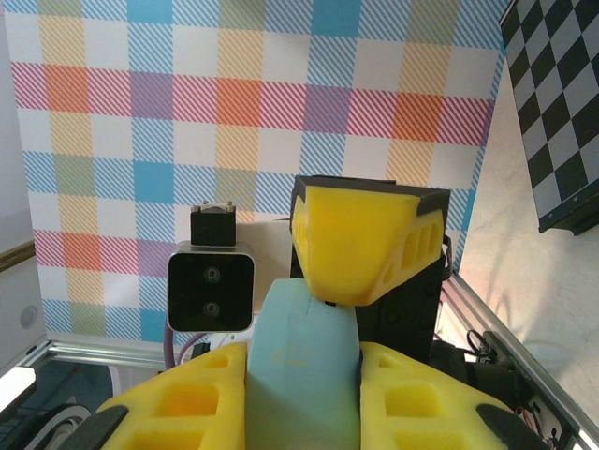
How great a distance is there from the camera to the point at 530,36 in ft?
1.571

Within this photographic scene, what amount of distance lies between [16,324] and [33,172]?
1.973 metres

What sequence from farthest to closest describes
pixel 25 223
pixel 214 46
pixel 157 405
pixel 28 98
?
1. pixel 25 223
2. pixel 28 98
3. pixel 214 46
4. pixel 157 405

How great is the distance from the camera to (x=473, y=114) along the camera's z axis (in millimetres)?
704

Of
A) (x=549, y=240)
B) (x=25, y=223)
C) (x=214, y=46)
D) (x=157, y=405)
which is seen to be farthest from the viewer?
(x=25, y=223)

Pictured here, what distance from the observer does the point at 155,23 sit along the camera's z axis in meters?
0.691

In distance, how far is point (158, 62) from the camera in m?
0.710

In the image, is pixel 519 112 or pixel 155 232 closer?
pixel 519 112

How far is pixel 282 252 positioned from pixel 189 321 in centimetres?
5.7

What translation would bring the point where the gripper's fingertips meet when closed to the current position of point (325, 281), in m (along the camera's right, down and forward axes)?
(0.006, -0.021, 0.001)

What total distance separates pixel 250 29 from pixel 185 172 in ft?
1.005

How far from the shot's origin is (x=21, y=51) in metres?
0.718

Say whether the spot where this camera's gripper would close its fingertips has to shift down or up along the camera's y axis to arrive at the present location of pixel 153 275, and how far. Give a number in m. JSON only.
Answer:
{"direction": "down", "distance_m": 0.077}

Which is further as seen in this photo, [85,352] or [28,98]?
[85,352]

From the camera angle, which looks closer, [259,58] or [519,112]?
[519,112]

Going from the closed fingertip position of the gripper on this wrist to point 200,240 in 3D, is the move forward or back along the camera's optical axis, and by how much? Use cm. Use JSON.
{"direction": "forward", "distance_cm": 9.0}

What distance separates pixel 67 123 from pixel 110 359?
1.800 feet

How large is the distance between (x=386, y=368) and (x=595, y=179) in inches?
15.26

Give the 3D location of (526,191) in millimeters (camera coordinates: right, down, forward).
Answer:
(333, -50, 525)

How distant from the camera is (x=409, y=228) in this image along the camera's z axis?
9.5 cm

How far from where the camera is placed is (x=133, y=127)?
0.748m

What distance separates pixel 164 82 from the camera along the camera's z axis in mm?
720

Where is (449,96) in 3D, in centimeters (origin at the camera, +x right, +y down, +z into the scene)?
(29.5, -24.8, 69.8)

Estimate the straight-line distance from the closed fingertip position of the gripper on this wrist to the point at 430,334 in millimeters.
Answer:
91

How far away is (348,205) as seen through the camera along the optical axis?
0.095 metres

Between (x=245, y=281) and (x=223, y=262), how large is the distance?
0.048 feet

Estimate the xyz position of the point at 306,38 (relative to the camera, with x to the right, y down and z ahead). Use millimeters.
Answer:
(21, -350, 685)
